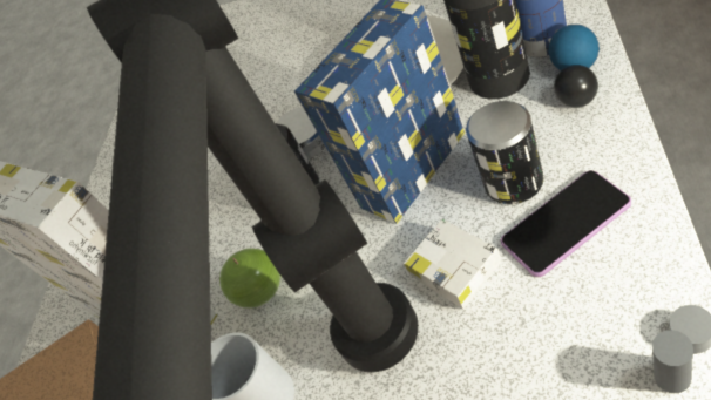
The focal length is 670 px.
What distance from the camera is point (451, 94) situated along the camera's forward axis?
832 mm

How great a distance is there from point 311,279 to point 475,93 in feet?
1.46

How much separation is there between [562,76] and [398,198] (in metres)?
0.26

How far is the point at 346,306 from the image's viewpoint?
2.140 ft

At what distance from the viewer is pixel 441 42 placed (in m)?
1.00

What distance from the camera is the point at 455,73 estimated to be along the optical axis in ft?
3.06

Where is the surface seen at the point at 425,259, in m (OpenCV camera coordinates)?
(0.079, 0.067, 0.753)

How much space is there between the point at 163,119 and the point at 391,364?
405 mm

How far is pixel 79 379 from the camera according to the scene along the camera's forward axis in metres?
0.74

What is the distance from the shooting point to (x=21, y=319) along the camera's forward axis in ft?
6.58

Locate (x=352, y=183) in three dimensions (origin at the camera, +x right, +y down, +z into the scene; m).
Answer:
(-0.003, -0.020, 0.819)

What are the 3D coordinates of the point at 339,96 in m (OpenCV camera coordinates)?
(-0.016, -0.106, 0.683)

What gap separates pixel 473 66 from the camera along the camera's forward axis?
2.867ft

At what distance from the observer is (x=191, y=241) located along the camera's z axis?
371 mm

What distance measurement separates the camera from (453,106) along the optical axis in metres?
0.84
